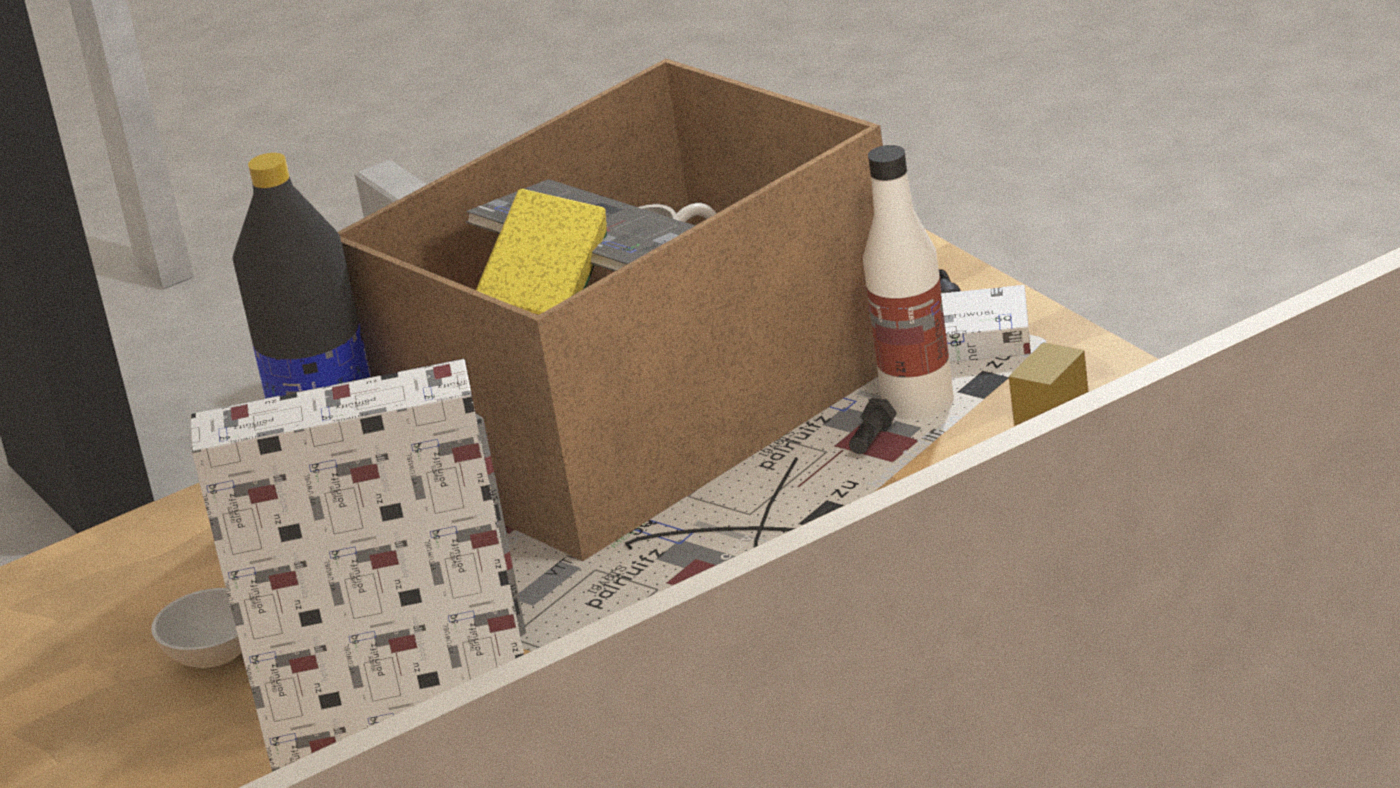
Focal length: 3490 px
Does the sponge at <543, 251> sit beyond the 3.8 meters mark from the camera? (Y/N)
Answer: N.
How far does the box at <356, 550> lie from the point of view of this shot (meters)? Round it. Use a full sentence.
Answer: The box at <356, 550> appears at a camera distance of 2.4 meters.
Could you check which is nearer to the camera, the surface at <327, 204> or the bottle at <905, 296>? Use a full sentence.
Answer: Looking at the surface at <327, 204> and the bottle at <905, 296>, the camera sits closer to the bottle at <905, 296>.
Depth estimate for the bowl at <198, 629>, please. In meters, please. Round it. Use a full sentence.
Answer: The bowl at <198, 629> has a depth from the camera of 2.7 meters.
